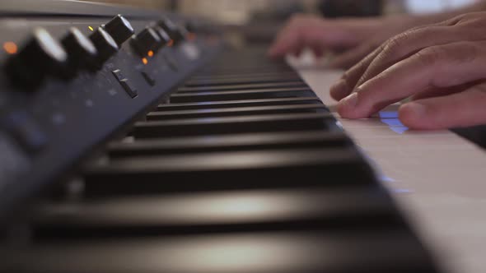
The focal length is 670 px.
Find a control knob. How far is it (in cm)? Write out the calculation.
Position in the image: (36, 60)
Endpoints: (11, 80), (58, 43)
Span in pixels = √((58 - 11)² + (80 - 43)²) = 60 px
True span ≈ 1.7 cm
Depth = focal length · true span / span in pixels = 670 · 1.7 / 60 = 19.0 cm
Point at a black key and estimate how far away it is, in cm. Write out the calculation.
Position in the image: (217, 219)
Endpoints: (34, 221), (392, 206)
Span in pixels = √((392 - 34)² + (221 - 206)²) = 358 px
True span ≈ 9.1 cm
Depth = focal length · true span / span in pixels = 670 · 9.1 / 358 = 17.0 cm
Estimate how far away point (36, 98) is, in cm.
19.4
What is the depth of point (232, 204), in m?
0.18
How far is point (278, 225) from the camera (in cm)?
16.9
